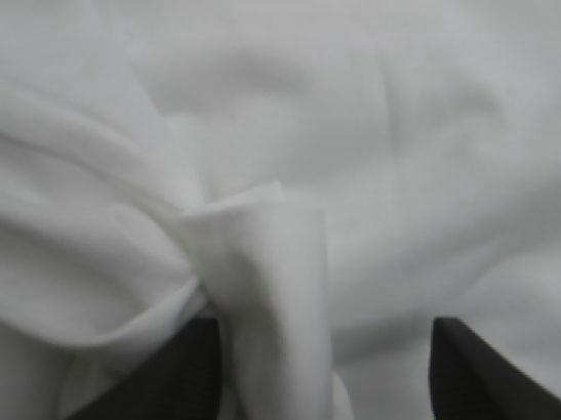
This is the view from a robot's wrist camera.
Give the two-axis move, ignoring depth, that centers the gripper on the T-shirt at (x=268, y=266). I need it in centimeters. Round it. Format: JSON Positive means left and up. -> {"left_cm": 2, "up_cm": 2}
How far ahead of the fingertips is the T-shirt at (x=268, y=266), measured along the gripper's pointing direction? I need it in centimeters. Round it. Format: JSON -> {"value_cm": 1}
